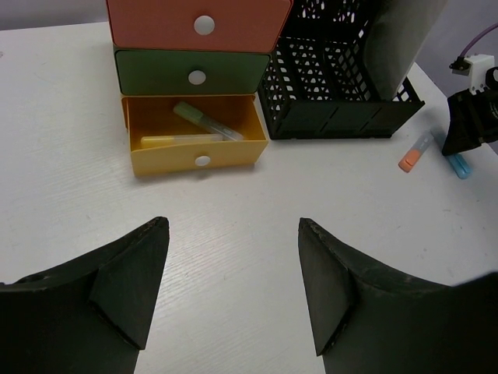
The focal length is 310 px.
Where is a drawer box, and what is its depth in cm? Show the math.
Location: (149, 116)
Edges: (129, 136), (259, 122)
Span in the image = √((259 − 129)² + (136 − 122)²) = 131 px
Actual span ≈ 19.1 cm
Distance from the camera = focal length × actual span / span in the image = 310 × 19.1 / 131 = 45.2 cm
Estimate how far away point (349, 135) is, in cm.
55.5
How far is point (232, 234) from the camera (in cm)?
42.3
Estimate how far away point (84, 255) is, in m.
0.10
